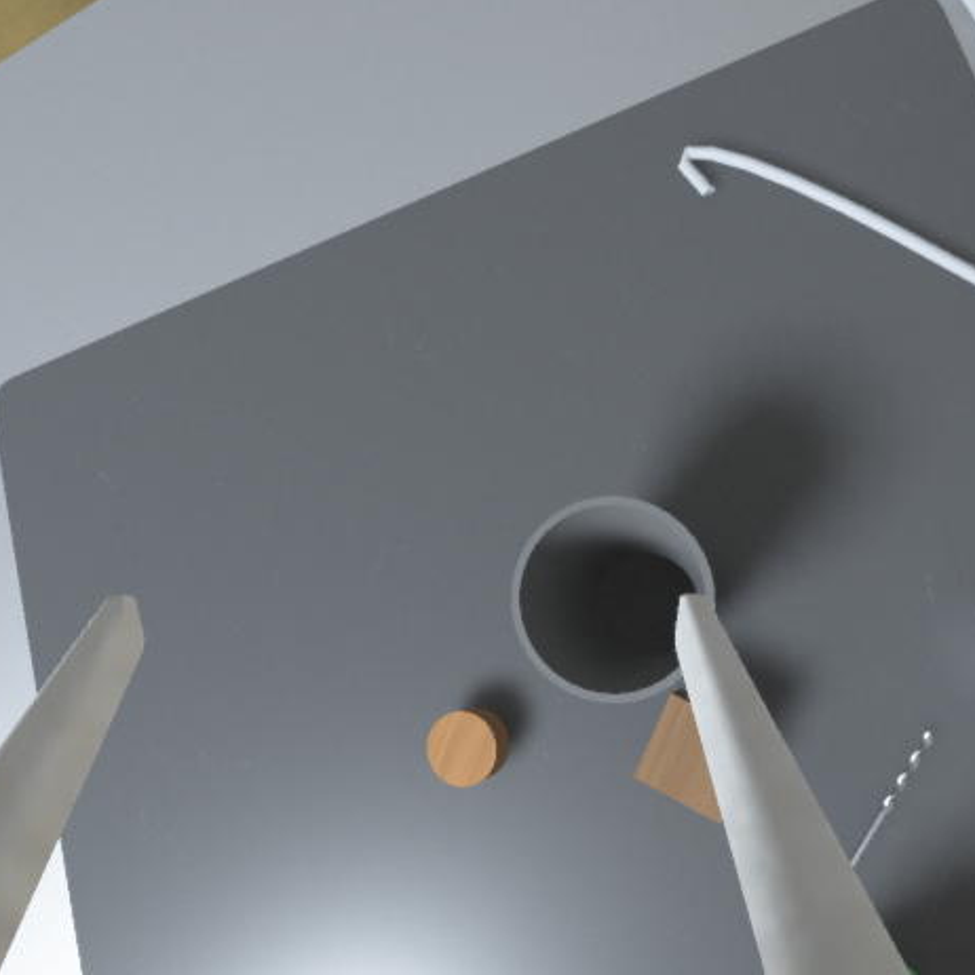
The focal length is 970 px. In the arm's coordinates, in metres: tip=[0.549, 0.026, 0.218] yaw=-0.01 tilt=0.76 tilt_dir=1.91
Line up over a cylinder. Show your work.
Cylinder: at (467, 746)
Going straight down, the gripper lands at: (656, 624)
Error right in the picture ≈ -0.079 m
Error up in the picture ≈ -0.051 m
Picture right, in the arm's axes = (cos(yaw), sin(yaw)) = (cos(-0.01), sin(-0.01)) = (1.000, -0.010)
Picture up, in the arm's axes = (-sin(yaw), cos(yaw)) = (0.010, 1.000)
Move = error right × picture right + error up × picture up = -0.079 × (1.000, -0.010) + (-0.051) × (0.010, 1.000) = (-0.080, -0.050) m
New position = tip + move = (0.549, 0.026) + (-0.080, -0.050) = (0.469, -0.024) m
Length of the move = √((-0.080)² + (-0.050)²) = 0.094 m
Lined up before moving (within 0.02 m)? 0.094 ≥ 0.02, so no
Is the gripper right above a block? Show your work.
Block: at (680, 758)
Going straight down, the gripper lands at: (656, 624)
Error right in the picture ≈ 0.012 m
Error up in the picture ≈ -0.051 m
Picture right, in the arm's axes = (cos(yaw), sin(yaw)) = (cos(-0.01), sin(-0.01)) = (1.000, -0.010)
Picture up, in the arm's axes = (-sin(yaw), cos(yaw)) = (0.010, 1.000)
Move = error right × picture right + error up × picture up = 0.012 × (1.000, -0.010) + (-0.051) × (0.010, 1.000) = (0.011, -0.051) m
New position = tip + move = (0.549, 0.026) + (0.011, -0.051) = (0.560, -0.025) m
Length of the move = √(0.011² + (-0.051)²) = 0.052 m
Lined up (within 0.02 m)? 0.052 ≥ 0.02, so no
